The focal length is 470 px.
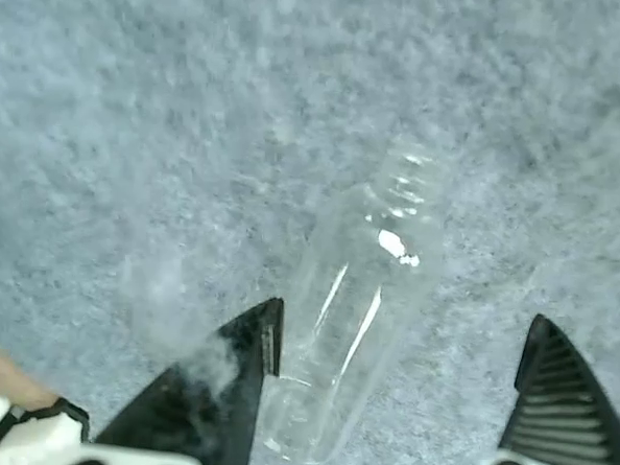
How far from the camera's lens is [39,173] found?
16.6 centimetres

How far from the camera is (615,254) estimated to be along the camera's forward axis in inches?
6.55

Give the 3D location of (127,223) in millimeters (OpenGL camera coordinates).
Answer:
(-66, 3, -172)

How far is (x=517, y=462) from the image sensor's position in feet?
0.234

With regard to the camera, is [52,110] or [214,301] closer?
[52,110]

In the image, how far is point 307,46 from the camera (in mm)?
144

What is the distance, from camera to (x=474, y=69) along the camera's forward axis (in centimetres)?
14.4

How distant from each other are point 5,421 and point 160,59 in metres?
0.165

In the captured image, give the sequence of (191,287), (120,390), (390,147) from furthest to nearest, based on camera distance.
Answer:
(120,390), (191,287), (390,147)

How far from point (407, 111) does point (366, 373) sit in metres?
0.107

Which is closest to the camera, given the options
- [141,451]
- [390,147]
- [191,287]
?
[141,451]

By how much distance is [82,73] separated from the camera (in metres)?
0.152

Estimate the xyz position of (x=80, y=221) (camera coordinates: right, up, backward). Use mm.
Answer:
(-82, 4, -173)

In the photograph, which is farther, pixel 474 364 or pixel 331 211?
pixel 474 364

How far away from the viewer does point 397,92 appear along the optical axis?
14.8 centimetres

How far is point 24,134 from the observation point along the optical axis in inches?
6.34

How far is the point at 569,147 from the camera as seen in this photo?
0.152 meters

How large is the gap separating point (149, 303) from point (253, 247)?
48 millimetres

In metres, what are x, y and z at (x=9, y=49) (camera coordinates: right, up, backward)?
(-0.094, 0.057, -0.150)

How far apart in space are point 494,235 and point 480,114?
4.4cm

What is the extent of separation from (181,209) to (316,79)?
66 millimetres

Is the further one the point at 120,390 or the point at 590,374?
the point at 120,390

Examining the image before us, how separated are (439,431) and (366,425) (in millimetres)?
32
